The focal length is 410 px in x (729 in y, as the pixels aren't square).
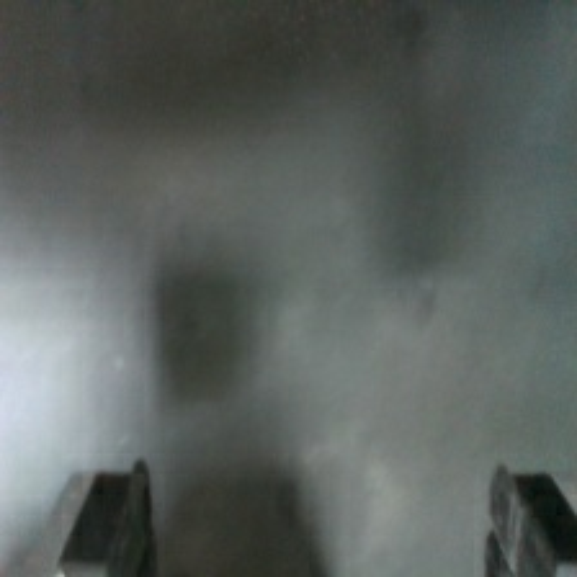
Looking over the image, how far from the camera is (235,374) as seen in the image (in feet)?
0.33

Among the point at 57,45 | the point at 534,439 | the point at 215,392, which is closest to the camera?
the point at 57,45

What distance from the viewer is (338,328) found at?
0.10 meters

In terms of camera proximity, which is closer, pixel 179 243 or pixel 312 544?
pixel 179 243

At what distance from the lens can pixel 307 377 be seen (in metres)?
0.10

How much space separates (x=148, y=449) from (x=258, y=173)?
0.05 m

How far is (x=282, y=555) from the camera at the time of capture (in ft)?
0.38

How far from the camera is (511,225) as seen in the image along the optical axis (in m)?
0.10

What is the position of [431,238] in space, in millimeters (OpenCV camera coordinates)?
(35, -6, 101)

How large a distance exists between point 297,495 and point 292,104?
6.0cm

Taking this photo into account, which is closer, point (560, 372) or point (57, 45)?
point (57, 45)

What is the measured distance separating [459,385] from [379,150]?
4.7 cm

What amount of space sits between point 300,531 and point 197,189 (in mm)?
63

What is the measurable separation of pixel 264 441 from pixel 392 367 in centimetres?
3.6

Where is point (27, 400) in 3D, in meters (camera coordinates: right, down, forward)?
(-0.061, 0.015, 0.094)

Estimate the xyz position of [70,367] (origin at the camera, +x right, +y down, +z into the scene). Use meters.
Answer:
(-0.051, 0.011, 0.094)

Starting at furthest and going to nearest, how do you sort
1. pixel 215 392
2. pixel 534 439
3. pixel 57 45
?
pixel 534 439 > pixel 215 392 > pixel 57 45

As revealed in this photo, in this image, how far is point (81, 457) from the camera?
99mm

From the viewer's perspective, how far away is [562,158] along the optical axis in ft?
0.34

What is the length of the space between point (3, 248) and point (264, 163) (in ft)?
0.18

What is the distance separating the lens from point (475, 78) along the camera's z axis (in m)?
0.09

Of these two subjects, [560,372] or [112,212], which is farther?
[560,372]

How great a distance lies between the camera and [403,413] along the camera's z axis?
0.369 ft
